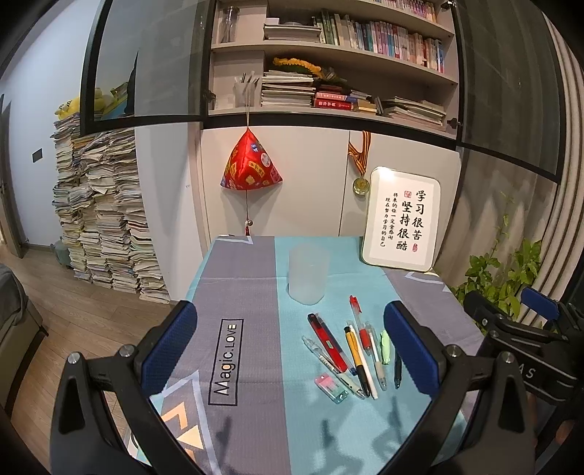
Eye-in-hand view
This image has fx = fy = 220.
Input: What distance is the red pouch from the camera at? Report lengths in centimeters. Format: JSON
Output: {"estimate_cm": 61.5}
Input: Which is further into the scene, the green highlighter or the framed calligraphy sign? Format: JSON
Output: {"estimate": "framed calligraphy sign"}
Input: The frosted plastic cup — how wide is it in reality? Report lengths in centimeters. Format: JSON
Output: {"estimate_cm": 7.2}
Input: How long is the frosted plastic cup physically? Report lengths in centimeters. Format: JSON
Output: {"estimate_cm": 11.9}
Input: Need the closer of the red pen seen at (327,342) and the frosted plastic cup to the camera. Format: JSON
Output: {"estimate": "red pen"}
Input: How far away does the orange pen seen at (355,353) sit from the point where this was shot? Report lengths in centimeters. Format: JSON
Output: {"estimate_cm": 30.2}
